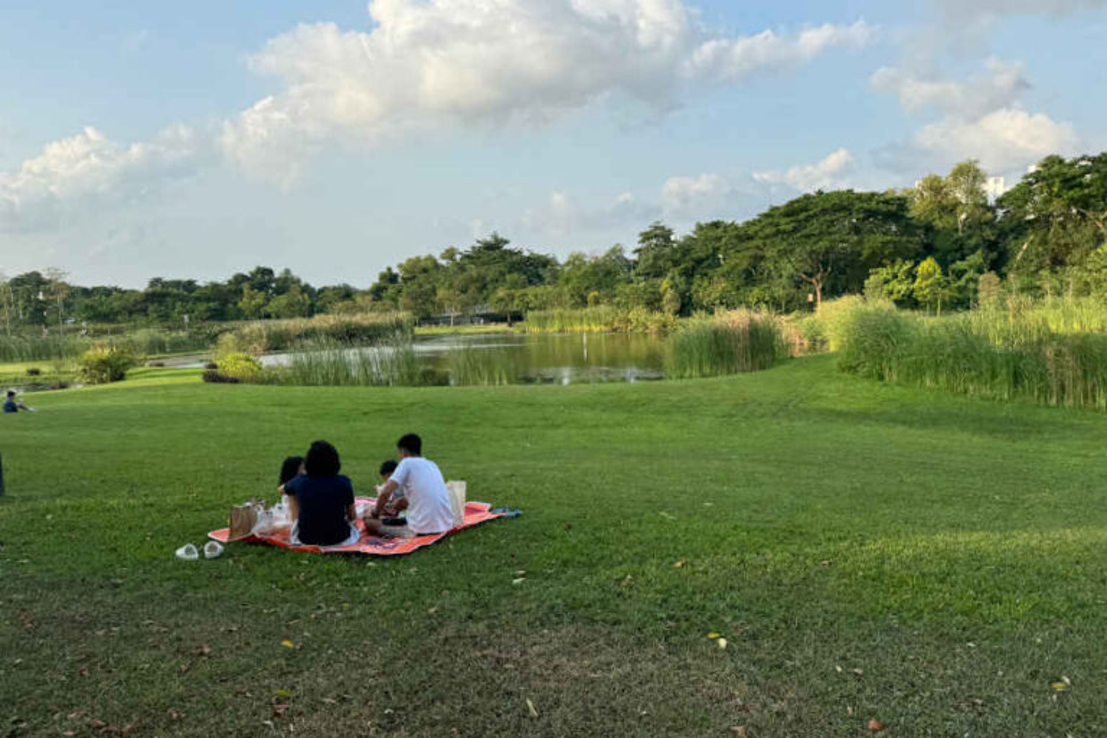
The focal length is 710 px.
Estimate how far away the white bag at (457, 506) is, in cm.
593.8
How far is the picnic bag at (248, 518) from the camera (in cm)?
536.7
